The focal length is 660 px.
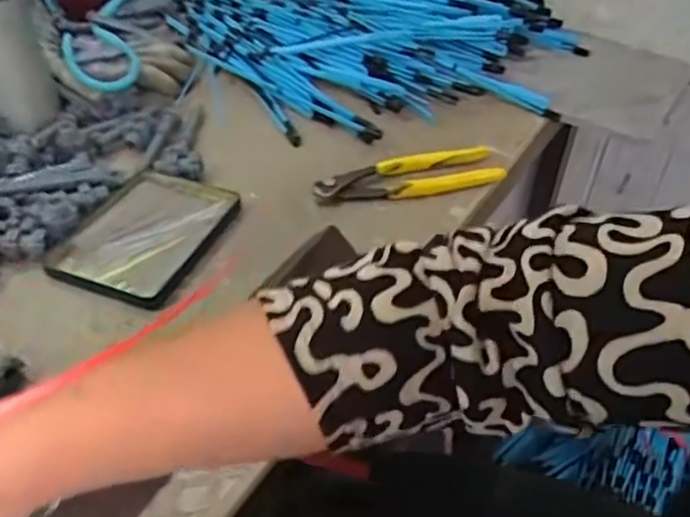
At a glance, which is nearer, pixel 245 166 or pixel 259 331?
pixel 259 331

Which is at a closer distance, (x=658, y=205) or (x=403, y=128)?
(x=403, y=128)

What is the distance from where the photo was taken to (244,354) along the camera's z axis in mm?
270

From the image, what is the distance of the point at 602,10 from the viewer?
74.6cm

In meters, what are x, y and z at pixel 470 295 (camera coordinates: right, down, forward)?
(0.050, 0.015, 0.261)

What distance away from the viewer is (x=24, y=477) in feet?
0.867

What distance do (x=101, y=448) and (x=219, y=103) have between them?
0.440 meters

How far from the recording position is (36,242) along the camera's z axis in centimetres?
48.5

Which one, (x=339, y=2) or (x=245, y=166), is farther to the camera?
(x=339, y=2)

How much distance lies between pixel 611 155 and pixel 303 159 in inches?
16.04

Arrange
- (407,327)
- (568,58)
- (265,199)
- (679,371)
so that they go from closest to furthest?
1. (679,371)
2. (407,327)
3. (265,199)
4. (568,58)

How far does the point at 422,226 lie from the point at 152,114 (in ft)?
0.887

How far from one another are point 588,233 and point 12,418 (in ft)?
0.768

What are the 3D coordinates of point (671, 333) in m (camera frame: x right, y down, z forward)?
(0.112, 0.026, 0.220)

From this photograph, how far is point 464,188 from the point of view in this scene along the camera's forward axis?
561mm

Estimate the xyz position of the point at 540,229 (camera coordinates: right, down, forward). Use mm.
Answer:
(80, -12, 267)

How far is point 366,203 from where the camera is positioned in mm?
547

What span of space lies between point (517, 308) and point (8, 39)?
48.3 centimetres

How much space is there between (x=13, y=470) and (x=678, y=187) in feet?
2.741

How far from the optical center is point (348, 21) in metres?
0.706

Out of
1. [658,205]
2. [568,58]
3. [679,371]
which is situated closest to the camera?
[679,371]

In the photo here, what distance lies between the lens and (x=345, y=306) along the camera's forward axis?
0.888 feet

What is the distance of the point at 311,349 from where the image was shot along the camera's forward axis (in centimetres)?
26.7
